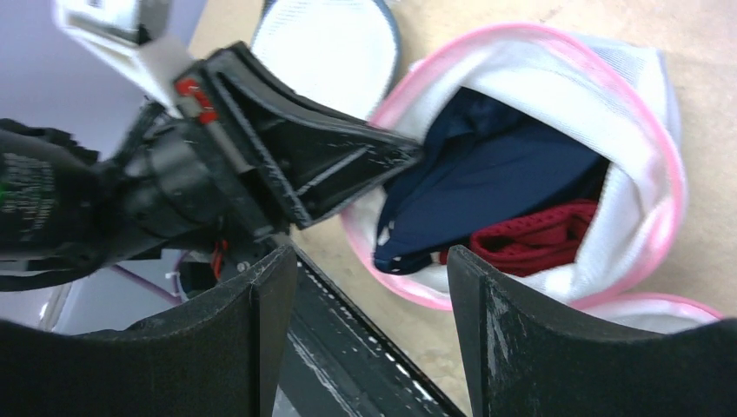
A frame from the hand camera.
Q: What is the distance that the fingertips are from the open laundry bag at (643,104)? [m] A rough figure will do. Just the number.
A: 0.13
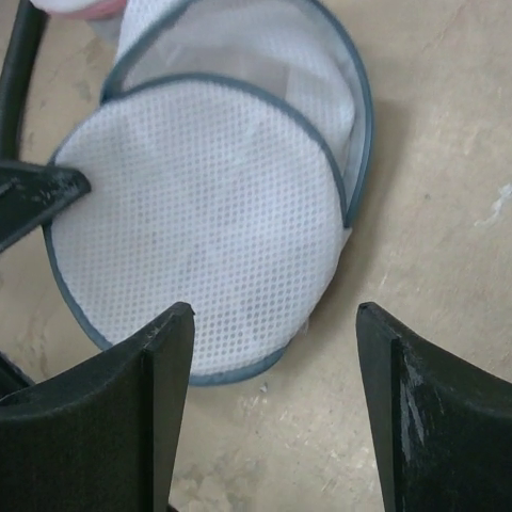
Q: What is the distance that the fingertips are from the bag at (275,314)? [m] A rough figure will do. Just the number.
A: 0.09
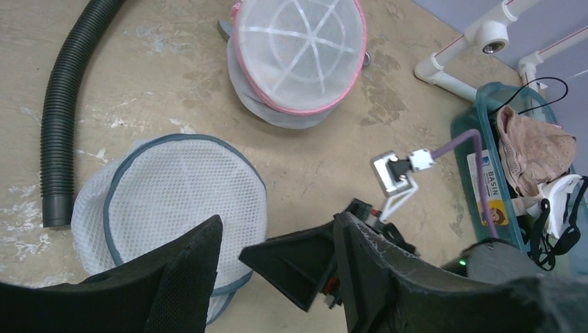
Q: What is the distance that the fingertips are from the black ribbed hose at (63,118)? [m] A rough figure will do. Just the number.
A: 0.26
